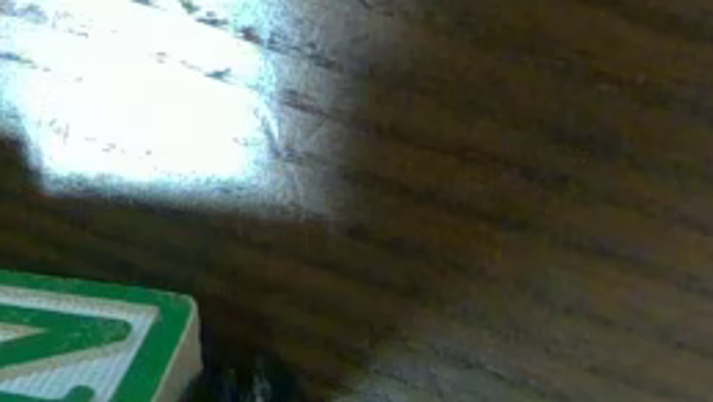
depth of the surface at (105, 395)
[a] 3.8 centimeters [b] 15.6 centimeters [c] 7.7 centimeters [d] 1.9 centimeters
[c]
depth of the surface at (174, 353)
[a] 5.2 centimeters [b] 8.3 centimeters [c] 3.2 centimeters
[b]
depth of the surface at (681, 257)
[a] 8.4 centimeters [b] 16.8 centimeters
[a]
